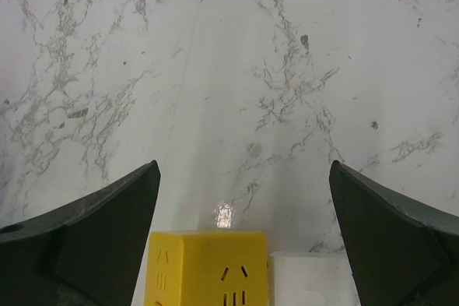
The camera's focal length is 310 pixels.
**Question:** Which way should the gripper move sideways to bump into the white plug, right or left, from the camera's view?
**Answer:** Right

**Question:** Suppose the yellow socket cube at <208, 272> is pushed on its right side, camera view. Does it slide toward the white plug?
**Answer:** No

